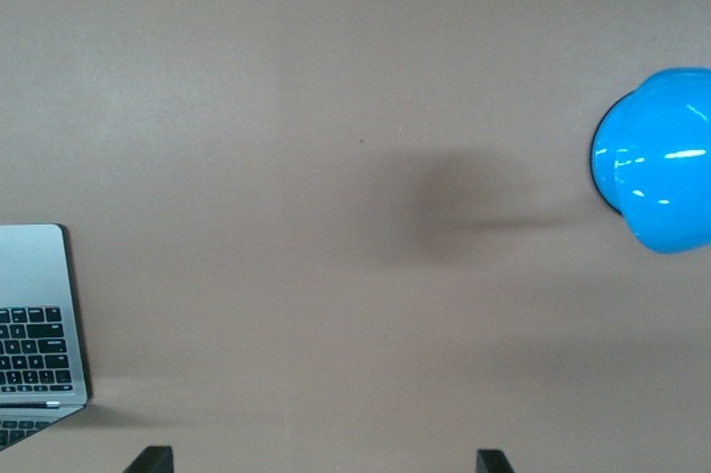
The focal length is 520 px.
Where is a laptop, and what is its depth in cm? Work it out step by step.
Position in the image: (9, 360)
Edges: (12, 225), (12, 443)
Size in pixels = 443 − 225 = 218 px
Real size ≈ 24.9 cm
Distance = focal length × real size ÷ size in pixels = 520 × 24.9 ÷ 218 = 59.4 cm
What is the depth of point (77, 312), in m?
0.575
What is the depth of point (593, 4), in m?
0.507
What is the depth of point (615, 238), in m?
0.554
